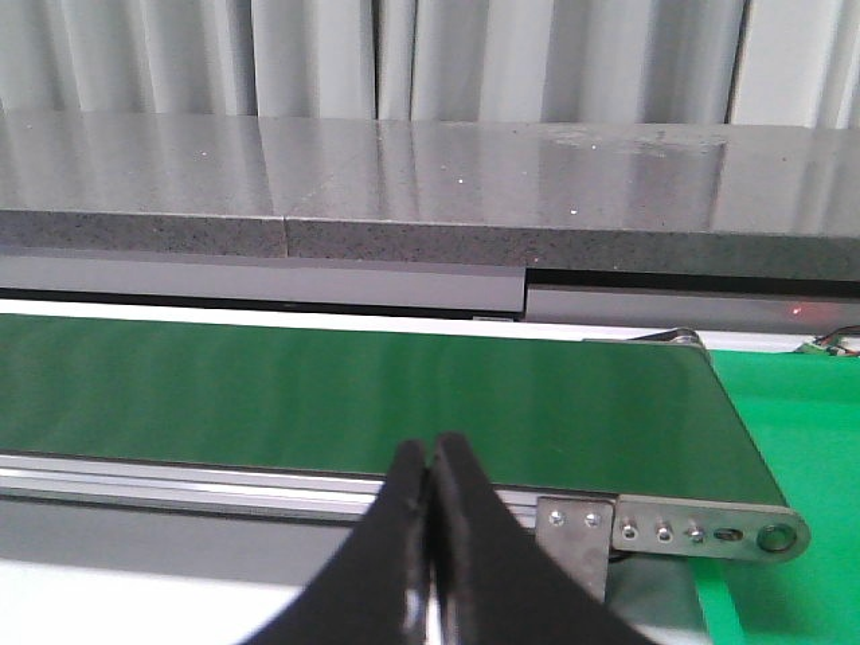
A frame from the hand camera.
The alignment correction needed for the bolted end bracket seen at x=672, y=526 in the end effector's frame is 10.4 cm to the right and 12.1 cm down.
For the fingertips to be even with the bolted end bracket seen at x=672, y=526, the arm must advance 14.2 cm.
